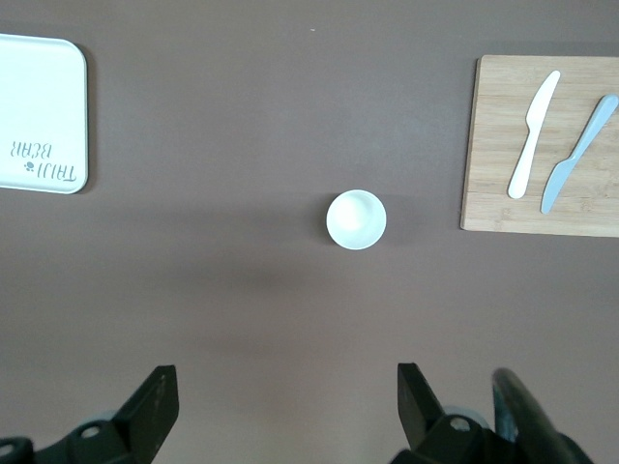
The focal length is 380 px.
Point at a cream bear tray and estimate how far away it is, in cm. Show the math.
Pixel: (39, 112)
Endpoints: (44, 38), (44, 191)
Span in pixels = 191 − 38 = 153 px
Actual span ≈ 22.1 cm
Depth = focal length × actual span ÷ span in pixels = 380 × 22.1 ÷ 153 = 54.9 cm
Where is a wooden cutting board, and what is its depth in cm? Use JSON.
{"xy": [543, 144], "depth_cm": 51.0}
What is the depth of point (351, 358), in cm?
59.6
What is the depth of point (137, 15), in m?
0.525
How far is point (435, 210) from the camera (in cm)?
55.0
